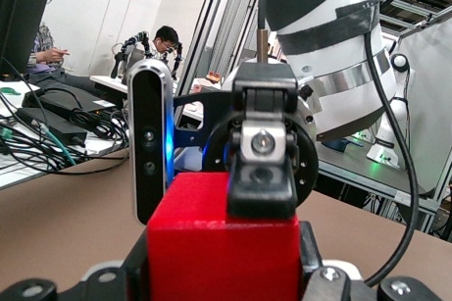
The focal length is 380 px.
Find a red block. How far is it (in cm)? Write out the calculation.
Location: (224, 272)
Endpoints: (148, 250), (298, 250)
Apparent size = 298 - 148 = 150 px
Actual size ≈ 4.8 cm
Distance = focal length * actual size / apparent size = 380 * 4.8 / 150 = 12.2 cm
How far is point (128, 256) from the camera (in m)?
0.129
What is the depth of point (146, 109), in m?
0.204
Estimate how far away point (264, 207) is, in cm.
11.8
